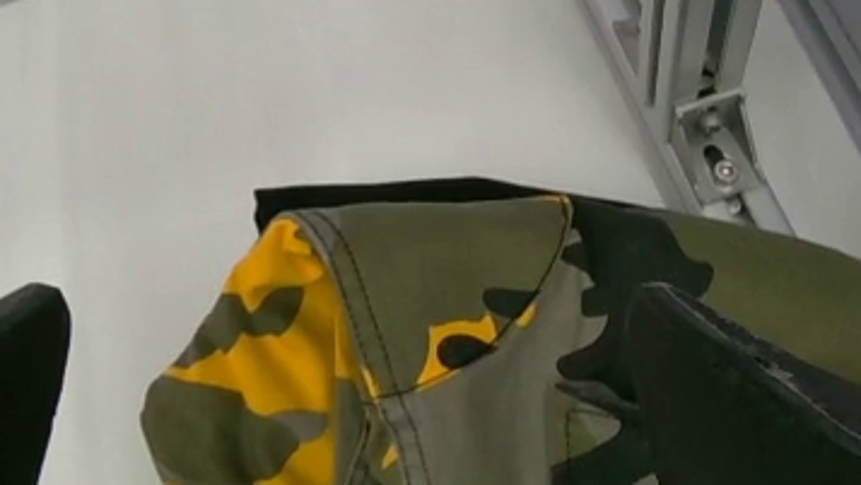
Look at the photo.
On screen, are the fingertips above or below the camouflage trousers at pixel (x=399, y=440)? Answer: above
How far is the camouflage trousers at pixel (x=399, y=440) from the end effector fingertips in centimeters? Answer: 18.3 cm
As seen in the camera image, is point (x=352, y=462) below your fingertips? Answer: yes
